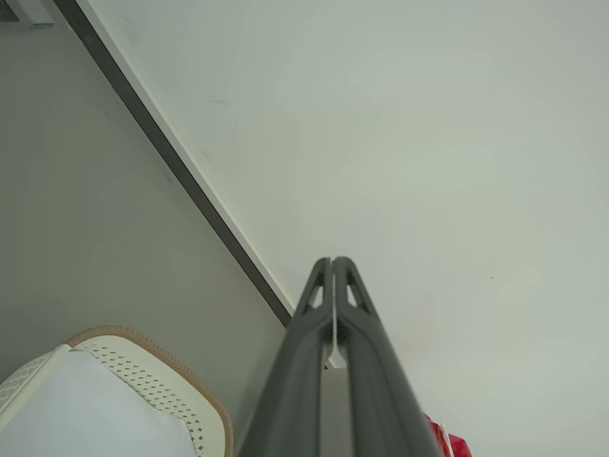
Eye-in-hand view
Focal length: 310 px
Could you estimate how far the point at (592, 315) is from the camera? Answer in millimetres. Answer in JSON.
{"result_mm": 714}
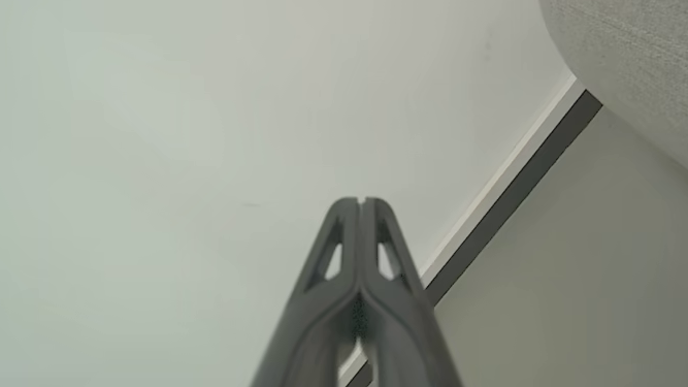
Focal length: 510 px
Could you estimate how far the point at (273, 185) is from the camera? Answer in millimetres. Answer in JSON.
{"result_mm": 742}
